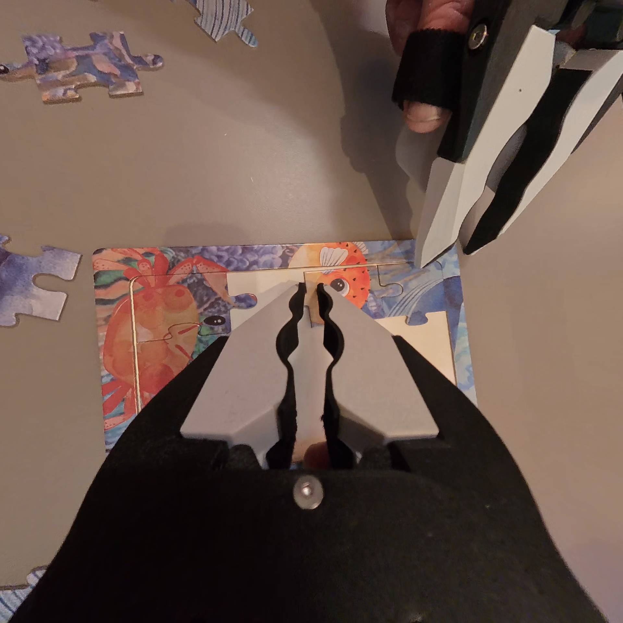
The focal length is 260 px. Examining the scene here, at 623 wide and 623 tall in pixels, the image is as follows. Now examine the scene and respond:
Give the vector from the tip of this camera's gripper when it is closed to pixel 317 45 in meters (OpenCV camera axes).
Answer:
(0.003, -0.157, 0.016)

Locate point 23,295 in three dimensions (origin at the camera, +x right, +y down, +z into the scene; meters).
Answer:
(-0.137, -0.008, 0.124)

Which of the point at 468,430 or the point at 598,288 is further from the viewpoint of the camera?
the point at 598,288

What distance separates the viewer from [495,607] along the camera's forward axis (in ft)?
0.123

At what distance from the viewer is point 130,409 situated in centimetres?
13.1

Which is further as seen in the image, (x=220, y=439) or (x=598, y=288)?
(x=598, y=288)

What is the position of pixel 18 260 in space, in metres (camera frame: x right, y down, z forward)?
(-0.140, -0.025, 0.125)

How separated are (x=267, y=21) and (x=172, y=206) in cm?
13.3

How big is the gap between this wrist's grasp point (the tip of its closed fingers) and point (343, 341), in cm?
6.6

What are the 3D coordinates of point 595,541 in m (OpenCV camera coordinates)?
(0.205, 0.166, 0.189)

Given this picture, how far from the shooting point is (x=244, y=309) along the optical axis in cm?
14.7

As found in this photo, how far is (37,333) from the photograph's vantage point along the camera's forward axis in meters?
0.125

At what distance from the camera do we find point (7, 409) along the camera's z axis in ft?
0.393

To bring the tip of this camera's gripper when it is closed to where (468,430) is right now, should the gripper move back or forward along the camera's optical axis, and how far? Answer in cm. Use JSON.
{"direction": "back", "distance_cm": 8.8}

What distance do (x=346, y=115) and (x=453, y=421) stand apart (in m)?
0.187

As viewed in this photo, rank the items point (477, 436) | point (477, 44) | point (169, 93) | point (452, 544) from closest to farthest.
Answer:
point (452, 544) → point (477, 436) → point (477, 44) → point (169, 93)

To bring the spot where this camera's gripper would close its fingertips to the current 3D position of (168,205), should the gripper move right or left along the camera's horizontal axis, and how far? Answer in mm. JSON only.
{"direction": "left", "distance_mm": 78}

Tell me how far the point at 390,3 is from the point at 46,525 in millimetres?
306

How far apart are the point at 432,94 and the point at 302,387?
0.150 meters

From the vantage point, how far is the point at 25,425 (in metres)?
0.121

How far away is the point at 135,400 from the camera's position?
0.132 metres

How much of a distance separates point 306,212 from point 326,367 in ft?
0.310

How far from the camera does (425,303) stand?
173 millimetres

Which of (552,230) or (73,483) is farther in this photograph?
(552,230)

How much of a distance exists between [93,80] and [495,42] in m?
0.185

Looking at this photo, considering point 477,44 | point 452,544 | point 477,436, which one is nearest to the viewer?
point 452,544

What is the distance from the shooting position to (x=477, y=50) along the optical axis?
0.286 feet
